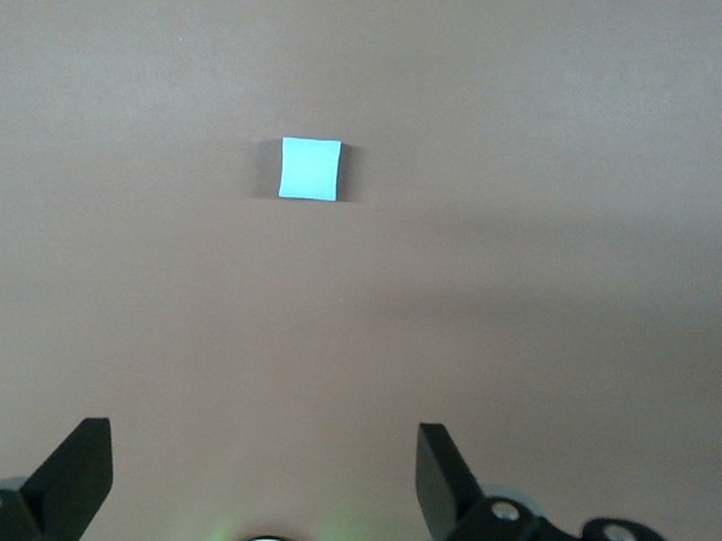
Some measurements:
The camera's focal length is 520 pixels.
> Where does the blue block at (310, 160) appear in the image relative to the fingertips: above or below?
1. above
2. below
1
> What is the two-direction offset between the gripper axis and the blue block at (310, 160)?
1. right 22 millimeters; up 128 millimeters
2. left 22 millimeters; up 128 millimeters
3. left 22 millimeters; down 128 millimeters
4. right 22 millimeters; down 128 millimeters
1
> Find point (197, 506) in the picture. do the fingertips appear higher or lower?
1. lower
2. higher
2
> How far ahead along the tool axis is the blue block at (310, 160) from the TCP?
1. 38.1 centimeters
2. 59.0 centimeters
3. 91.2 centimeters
1
